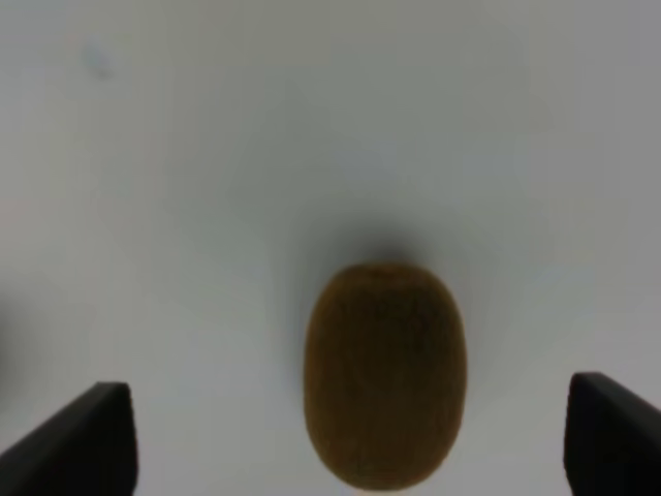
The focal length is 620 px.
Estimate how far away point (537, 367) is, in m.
0.256
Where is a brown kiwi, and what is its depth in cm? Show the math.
Position in the image: (384, 379)
Opposite edges: (304, 376), (466, 376)
Apparent size = 466 - 304 = 162 px
True size ≈ 5.6 cm
Depth = focal length * true size / apparent size = 620 * 5.6 / 162 = 21.4 cm
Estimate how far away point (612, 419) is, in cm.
10.2
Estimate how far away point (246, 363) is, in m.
0.238
